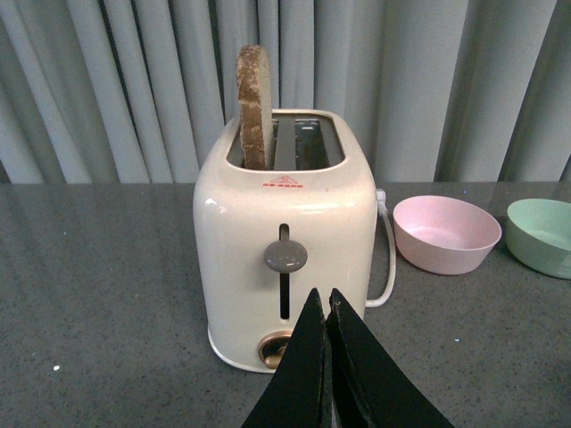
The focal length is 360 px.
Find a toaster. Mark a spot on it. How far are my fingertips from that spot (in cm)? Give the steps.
Where the fingertips would meet: pixel (316, 294), depth ≈ 10.2 cm
Toaster: pixel (284, 231), depth ≈ 20.8 cm
Forward = object depth − fingertip depth = 20.8 − 10.2 = 10.6 cm
Right of the fingertips ≈ -0.9 cm
Down from the fingertips ≈ -1.4 cm
Total distance = √(forward² + right² + down²) = √(10.6² + (-0.9)² + (-1.4)²) = 10.7 cm
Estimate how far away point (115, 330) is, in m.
0.33
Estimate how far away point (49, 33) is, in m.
0.48
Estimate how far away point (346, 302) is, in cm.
8.9
